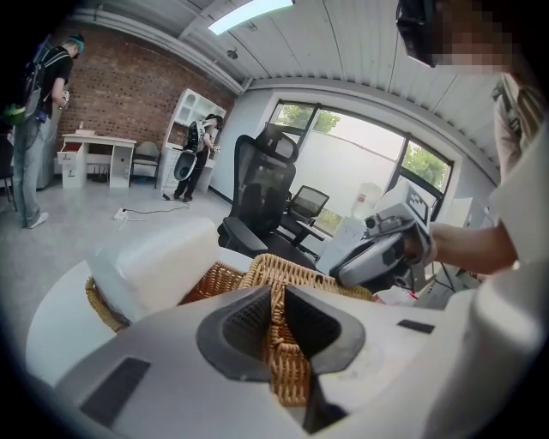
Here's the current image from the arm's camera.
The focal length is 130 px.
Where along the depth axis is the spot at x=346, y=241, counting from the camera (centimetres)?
Roughly 156.7 cm from the viewpoint.
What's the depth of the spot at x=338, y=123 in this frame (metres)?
Roughly 1.980 m from the viewpoint.
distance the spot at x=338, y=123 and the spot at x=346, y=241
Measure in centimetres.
Roughly 217.0 cm.
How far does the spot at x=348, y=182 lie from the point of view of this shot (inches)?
Depth: 80.7 in.
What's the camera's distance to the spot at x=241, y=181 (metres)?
0.697 m from the camera.
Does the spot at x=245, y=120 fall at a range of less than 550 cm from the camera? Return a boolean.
True
